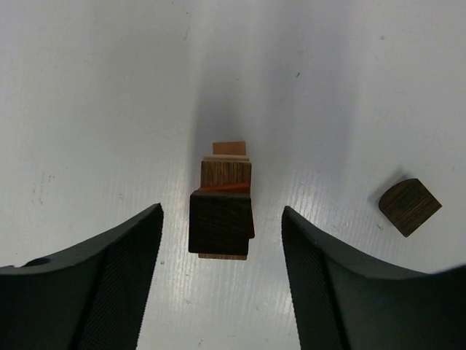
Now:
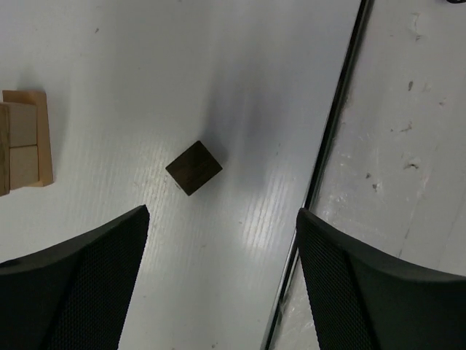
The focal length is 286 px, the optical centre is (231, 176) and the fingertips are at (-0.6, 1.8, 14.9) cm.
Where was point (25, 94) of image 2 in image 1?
[237, 144]
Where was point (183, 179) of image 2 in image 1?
[401, 219]
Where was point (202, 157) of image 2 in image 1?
[421, 195]
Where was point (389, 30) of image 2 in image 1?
out of view
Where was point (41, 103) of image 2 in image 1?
[247, 152]
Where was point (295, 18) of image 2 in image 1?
out of view
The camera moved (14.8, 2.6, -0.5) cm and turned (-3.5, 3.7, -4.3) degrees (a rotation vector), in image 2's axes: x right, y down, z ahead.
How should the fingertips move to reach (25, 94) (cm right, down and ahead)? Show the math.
In image 1: (237, 144)
Lens distortion: small
Without the rotation = (237, 144) rotated by (3.5, -3.7, 4.3) degrees = (222, 126)
Parallax in x = 222 - 25 = 197 px
Pixels from centre = 222 - 231 = -9 px
Depth = (focal length * move right - pixels from centre * move ahead) / parallax = (286 * 14.8 - (-9) * (-0.5)) / 197 = (4232.8 - 4.5) / 197 = 4228.3 / 197 = 21.5 cm
Right of the camera: about -15.7 cm
Down from the camera: about -6.3 cm
From the fingertips = (right, down, depth) - fingertips = (-15.7, -6.3, 21.5) - (-0.6, 1.8, 14.9) = (-15.1, -8.1, 6.6) cm
If I closed now, would that point be between the fingertips? no
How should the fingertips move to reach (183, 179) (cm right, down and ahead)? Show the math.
In image 1: (401, 219)
Lens distortion: small
Without the rotation = (401, 219) rotated by (3.5, -3.7, 4.3) degrees = (373, 211)
Parallax in x = 373 - 183 = 190 px
Pixels from centre = 373 - 231 = 142 px
Depth = (focal length * move right - pixels from centre * move ahead) / parallax = (286 * 14.8 - 142 * (-0.5)) / 190 = (4232.8 - (-71)) / 190 = 4303.8 / 190 = 22.7 cm
Right of the camera = (x - centre x) * depth / focal length = (183 - 231) * 22.7 / 286 = -3.8 cm
Down from the camera = (y - centre y) * depth / focal length = (179 - 176) * 22.7 / 286 = 0.2 cm
From the fingertips = (right, down, depth) - fingertips = (-3.8, 0.2, 22.7) - (-0.6, 1.8, 14.9) = (-3.2, -1.6, 7.8) cm
If I closed now, would that point be between the fingertips? no
